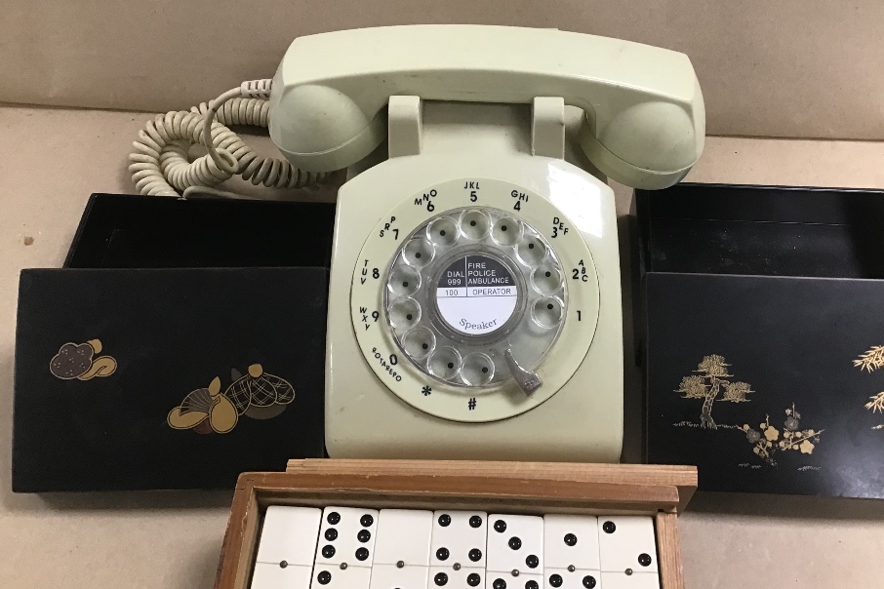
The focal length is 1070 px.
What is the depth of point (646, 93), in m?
0.481
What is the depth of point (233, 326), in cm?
49.4
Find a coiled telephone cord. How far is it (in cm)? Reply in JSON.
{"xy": [219, 142], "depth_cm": 57.4}
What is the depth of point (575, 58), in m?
0.481
